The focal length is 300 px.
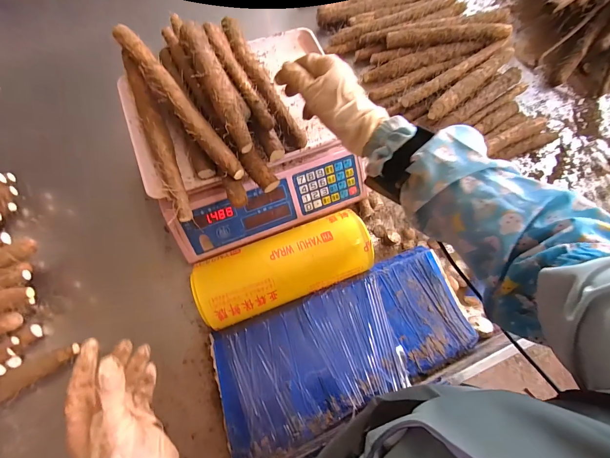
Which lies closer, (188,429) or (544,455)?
(544,455)

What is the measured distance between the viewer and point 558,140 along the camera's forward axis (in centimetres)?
64.2

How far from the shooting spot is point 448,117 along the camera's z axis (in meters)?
0.602

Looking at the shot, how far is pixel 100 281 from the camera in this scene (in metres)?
0.600

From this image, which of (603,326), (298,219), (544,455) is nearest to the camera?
(544,455)

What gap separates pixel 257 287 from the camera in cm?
42.3

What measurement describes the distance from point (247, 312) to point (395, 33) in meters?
0.646

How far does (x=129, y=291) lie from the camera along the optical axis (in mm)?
628

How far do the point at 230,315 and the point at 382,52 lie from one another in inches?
24.71

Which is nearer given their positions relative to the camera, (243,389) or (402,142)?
(402,142)

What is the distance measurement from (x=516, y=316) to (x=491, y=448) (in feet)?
0.462

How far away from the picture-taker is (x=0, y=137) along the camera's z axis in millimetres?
616

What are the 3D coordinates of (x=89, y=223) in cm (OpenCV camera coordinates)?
(-44.1, -1.0, 61.5)

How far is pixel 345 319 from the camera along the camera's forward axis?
1.471 feet

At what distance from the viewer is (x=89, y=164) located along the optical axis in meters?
0.628

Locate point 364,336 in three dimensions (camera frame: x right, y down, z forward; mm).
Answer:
(86, 156, 438)

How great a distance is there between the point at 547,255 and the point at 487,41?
0.650 metres

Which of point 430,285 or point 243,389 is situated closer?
point 243,389

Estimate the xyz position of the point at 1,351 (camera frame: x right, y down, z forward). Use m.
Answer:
(-0.436, 0.176, 0.432)

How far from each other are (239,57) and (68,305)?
0.530m

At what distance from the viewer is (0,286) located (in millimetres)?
449

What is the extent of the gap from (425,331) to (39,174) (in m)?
0.785

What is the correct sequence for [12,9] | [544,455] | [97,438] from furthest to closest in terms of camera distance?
1. [12,9]
2. [97,438]
3. [544,455]
